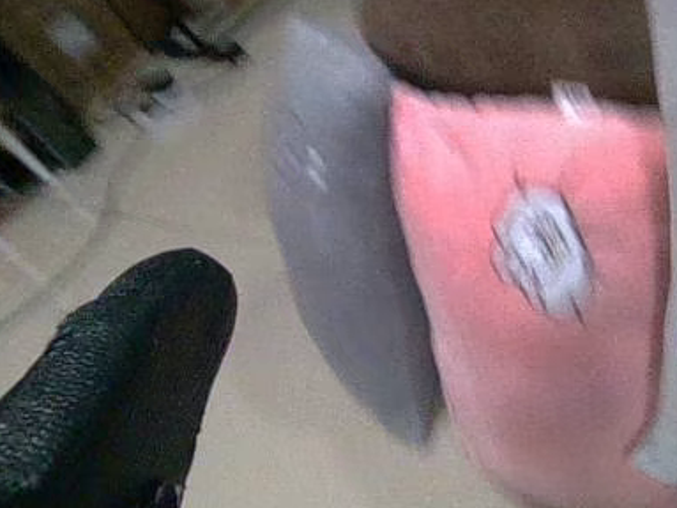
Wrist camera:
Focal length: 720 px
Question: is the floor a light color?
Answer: Yes, the floor is a light beige.

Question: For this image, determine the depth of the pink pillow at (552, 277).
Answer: approx. 17.6 in

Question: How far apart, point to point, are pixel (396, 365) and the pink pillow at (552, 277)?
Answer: approx. 11.3 in

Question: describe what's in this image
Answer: A blurry view of a pink cushion with a white patch next to a gray one, over a beige floor, with a dark textured object at the lower left.

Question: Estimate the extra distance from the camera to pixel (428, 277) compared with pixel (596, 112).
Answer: approx. 5.6 in

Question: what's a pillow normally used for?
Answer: Resting or supporting your head

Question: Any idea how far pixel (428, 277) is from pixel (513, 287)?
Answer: approx. 4.1 in

